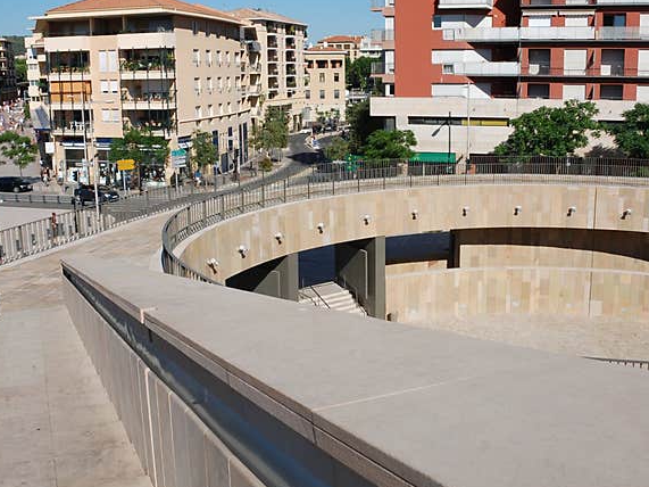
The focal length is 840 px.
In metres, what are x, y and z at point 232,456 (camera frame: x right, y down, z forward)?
(-0.45, 1.03, 4.06)

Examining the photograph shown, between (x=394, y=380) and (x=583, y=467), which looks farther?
(x=394, y=380)

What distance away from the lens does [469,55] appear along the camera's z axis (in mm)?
48849

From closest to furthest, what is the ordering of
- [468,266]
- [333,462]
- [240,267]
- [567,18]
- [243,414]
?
[333,462]
[243,414]
[240,267]
[468,266]
[567,18]

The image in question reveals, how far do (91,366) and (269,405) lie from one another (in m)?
7.46

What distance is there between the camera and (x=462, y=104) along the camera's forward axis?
48563 millimetres

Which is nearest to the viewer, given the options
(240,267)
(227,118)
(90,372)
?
(90,372)

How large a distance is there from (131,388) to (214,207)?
18257mm

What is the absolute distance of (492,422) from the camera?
2.79 m

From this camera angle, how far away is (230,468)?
4.07 metres

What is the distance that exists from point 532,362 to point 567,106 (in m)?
41.9

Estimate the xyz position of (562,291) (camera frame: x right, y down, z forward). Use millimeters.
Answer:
(10000, 2031, 35043)

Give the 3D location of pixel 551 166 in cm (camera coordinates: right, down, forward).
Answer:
(978, -330, 3602)

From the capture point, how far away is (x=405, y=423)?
278cm

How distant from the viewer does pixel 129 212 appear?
3300 cm

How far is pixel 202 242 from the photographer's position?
23.0 metres

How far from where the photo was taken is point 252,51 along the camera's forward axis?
78935 mm

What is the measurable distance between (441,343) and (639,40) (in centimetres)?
4658

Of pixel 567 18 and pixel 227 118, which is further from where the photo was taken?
pixel 227 118

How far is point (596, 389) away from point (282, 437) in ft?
4.10

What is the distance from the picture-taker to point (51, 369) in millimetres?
10399

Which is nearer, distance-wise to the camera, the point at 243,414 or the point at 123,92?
the point at 243,414

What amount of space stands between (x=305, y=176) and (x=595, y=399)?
91.3 ft
